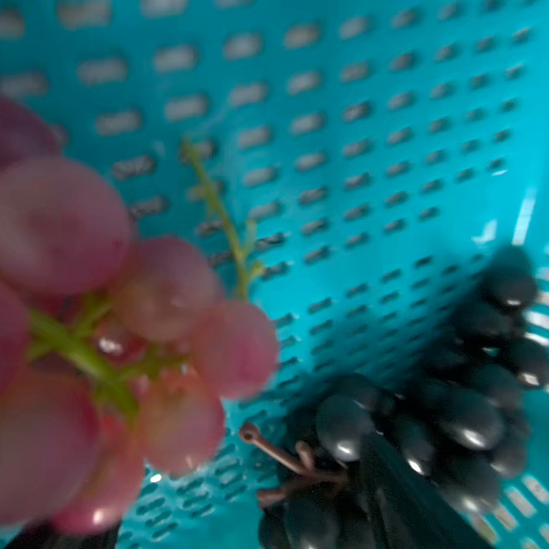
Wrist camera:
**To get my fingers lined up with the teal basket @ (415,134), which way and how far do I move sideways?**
5.2 cm right

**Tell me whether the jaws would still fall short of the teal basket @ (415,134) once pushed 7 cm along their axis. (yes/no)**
No

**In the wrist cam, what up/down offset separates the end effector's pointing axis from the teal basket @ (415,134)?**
8.1 cm up

